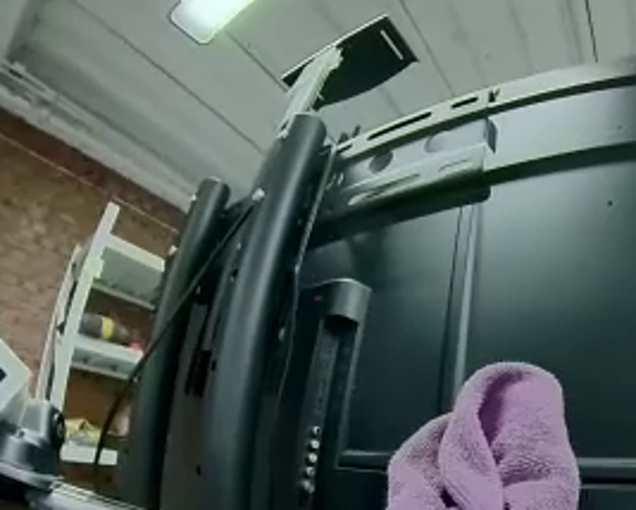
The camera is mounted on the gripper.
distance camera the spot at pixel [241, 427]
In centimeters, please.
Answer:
Roughly 31.8 centimeters from the viewpoint.
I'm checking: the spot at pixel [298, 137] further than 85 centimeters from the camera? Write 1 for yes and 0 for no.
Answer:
0
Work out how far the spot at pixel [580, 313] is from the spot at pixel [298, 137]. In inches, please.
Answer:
Close to 14.2 inches.
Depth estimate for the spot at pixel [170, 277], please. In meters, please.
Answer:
Estimated at 0.542 meters.
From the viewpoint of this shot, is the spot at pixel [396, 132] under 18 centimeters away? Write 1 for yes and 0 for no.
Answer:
0
